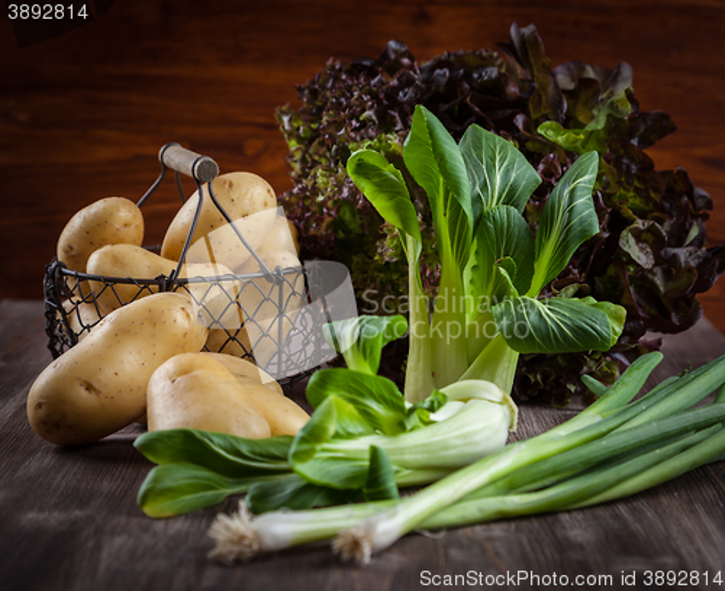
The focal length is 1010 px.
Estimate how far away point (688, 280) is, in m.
0.66
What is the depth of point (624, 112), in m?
0.68
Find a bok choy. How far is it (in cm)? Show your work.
Pixel: (332, 441)
Opposite edges: (141, 487), (509, 397)
Apparent span = sqrt((509 - 141)^2 + (487 - 397)^2) = 379 px
Physical span: about 18.6 cm
Depth = focal length * physical span / apparent span = 1010 * 18.6 / 379 = 49.6 cm
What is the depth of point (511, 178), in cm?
59.8
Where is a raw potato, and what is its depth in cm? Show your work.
Pixel: (112, 370)
Opposite edges: (38, 433), (190, 302)
Apparent span = sqrt((190 - 38)^2 + (433 - 302)^2) = 201 px
Physical span: about 11.2 cm
Depth = focal length * physical span / apparent span = 1010 * 11.2 / 201 = 56.3 cm
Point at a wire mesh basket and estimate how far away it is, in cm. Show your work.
Pixel: (221, 300)
Opposite edges: (50, 265), (328, 317)
Apparent span = sqrt((328 - 50)^2 + (317 - 265)^2) = 283 px
Physical span: about 17.8 cm
Depth = focal length * physical span / apparent span = 1010 * 17.8 / 283 = 63.5 cm
